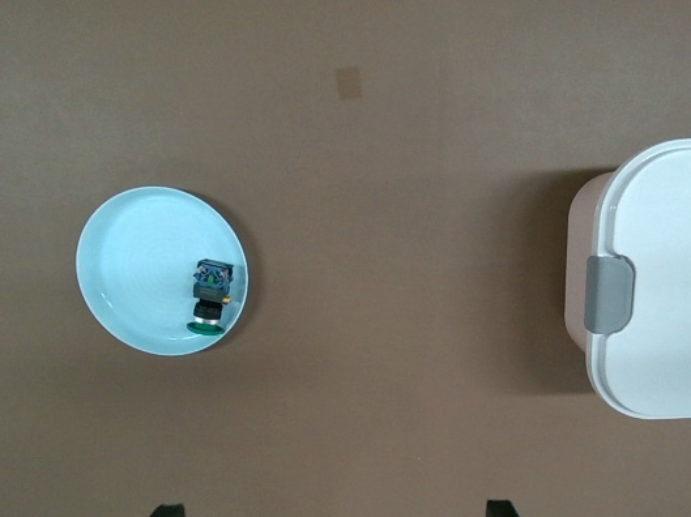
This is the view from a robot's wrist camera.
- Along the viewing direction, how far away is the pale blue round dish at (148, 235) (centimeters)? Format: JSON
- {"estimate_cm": 54.8}
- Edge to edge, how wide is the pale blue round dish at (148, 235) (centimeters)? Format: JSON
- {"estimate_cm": 18.2}
